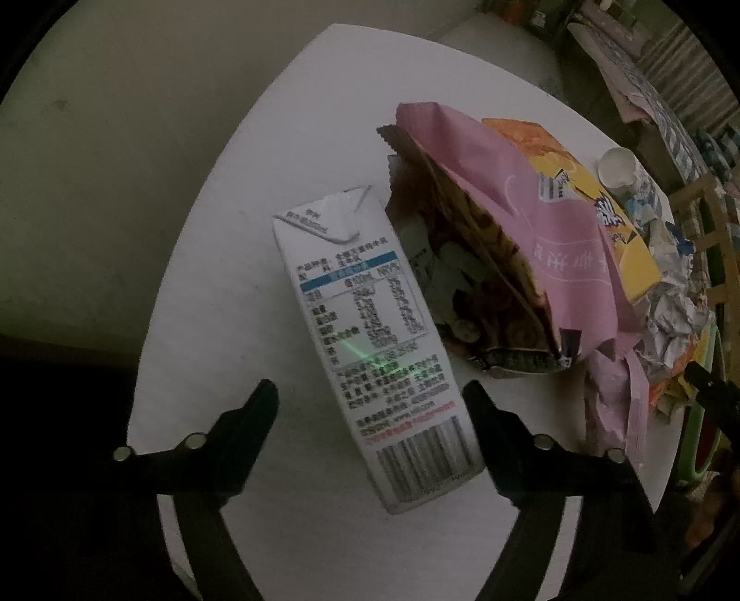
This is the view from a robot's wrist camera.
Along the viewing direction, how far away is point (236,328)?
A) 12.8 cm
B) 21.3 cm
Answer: A)
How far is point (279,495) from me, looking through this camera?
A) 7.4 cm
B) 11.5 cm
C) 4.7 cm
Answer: B)
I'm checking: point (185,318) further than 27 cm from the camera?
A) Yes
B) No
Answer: B)
